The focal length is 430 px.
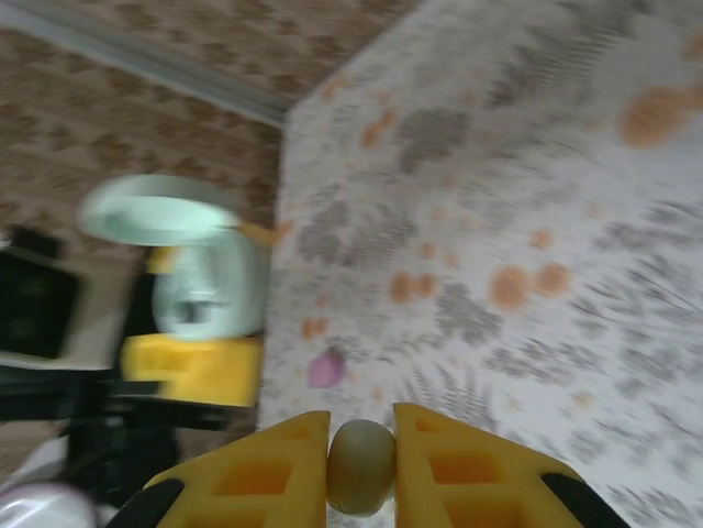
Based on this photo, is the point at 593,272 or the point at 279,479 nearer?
the point at 279,479

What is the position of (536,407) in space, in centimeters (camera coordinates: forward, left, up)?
(35.7, -15.2, -12.0)

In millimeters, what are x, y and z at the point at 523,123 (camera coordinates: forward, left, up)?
(411, -163, 135)

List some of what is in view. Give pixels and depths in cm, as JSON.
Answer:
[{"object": "charging case", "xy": [203, 289], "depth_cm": 14.8}]

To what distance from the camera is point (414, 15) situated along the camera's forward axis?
0.578 meters

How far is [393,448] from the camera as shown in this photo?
8.2 centimetres

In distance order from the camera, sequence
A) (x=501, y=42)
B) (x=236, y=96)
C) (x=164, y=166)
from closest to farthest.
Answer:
(x=501, y=42)
(x=164, y=166)
(x=236, y=96)

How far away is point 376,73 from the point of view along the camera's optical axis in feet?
2.077

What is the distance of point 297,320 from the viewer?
701 millimetres

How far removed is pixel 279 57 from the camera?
0.769 m

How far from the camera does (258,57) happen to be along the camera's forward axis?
2.533ft

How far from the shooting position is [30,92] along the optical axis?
0.671m

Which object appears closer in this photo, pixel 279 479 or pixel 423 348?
pixel 279 479

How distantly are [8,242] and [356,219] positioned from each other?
46.5 centimetres

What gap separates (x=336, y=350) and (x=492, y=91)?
1.242 feet

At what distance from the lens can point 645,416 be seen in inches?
11.53

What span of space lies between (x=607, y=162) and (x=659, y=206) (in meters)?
0.055

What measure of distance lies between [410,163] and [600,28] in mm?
236
